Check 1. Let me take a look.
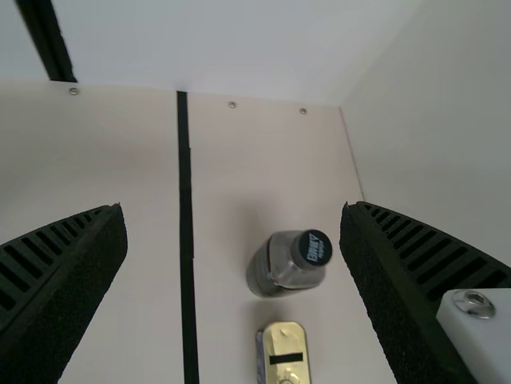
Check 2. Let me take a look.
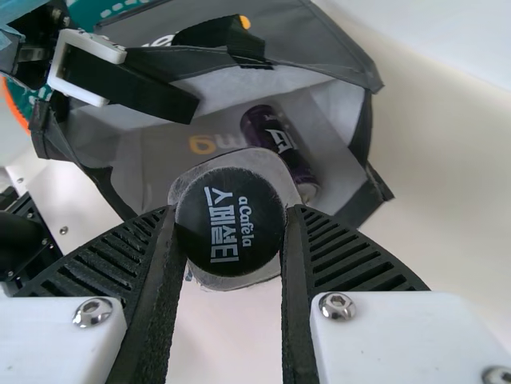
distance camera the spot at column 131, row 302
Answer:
approx. 7.2 cm
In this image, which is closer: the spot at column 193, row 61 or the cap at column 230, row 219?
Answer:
the cap at column 230, row 219
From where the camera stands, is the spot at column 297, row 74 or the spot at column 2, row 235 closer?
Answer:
the spot at column 297, row 74
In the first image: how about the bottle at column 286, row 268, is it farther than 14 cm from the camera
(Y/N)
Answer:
Y
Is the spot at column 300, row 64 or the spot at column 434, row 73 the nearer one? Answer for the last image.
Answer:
the spot at column 300, row 64
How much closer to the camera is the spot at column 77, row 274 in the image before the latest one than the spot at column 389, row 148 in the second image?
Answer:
33.7 cm
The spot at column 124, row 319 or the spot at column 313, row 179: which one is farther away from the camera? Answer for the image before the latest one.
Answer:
the spot at column 313, row 179
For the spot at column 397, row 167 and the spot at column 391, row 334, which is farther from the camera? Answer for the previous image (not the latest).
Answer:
the spot at column 397, row 167
